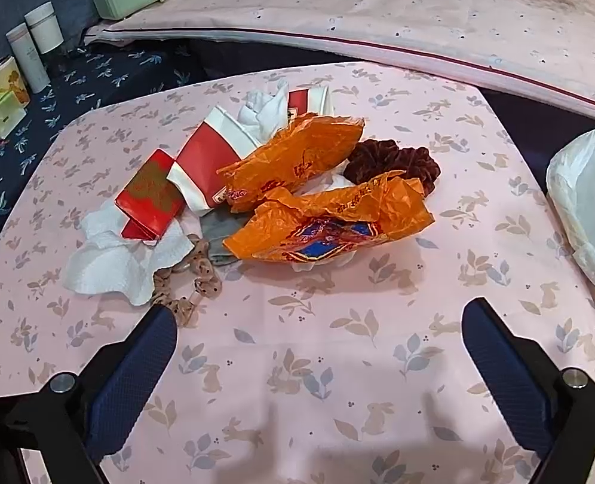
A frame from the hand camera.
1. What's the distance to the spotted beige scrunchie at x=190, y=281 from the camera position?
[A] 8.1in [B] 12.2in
[B] 12.2in
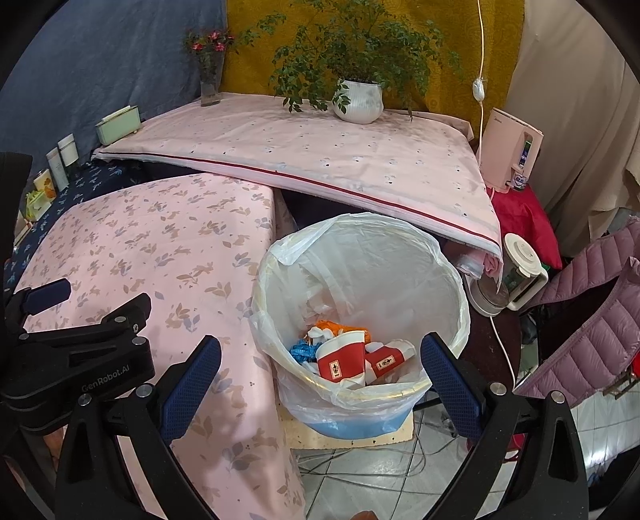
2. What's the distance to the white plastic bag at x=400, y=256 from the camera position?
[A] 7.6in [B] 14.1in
[B] 14.1in
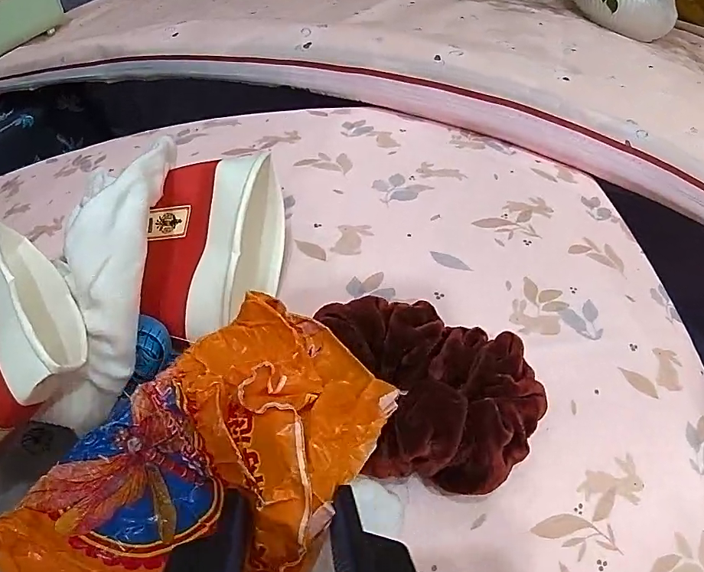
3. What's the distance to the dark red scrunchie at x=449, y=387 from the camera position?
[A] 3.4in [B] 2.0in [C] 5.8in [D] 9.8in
[C] 5.8in
